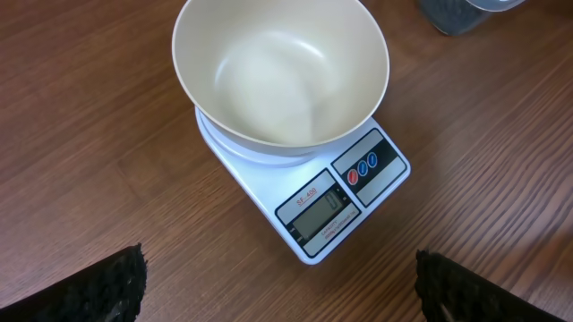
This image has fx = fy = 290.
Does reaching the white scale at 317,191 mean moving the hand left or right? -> Right
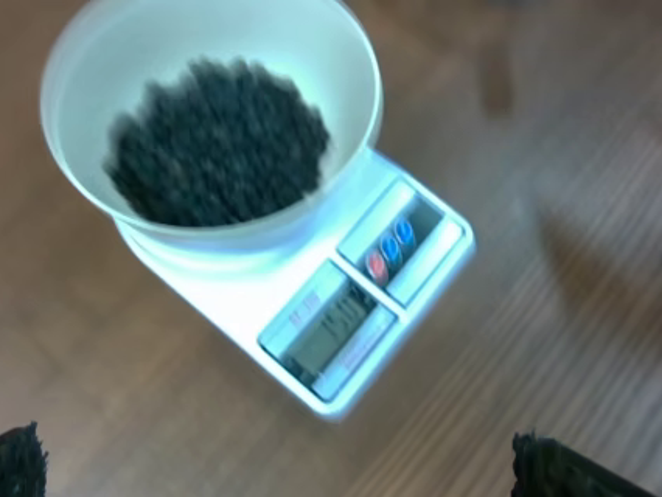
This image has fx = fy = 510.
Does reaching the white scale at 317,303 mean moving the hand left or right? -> Right
